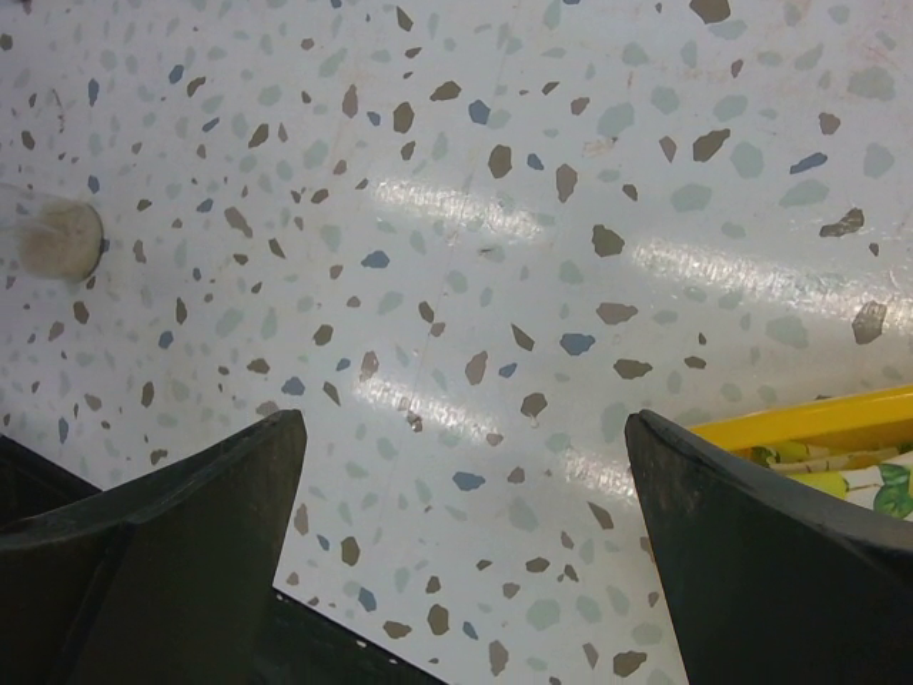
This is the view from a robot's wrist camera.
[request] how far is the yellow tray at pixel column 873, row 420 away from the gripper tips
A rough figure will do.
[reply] My estimate: 6 in.
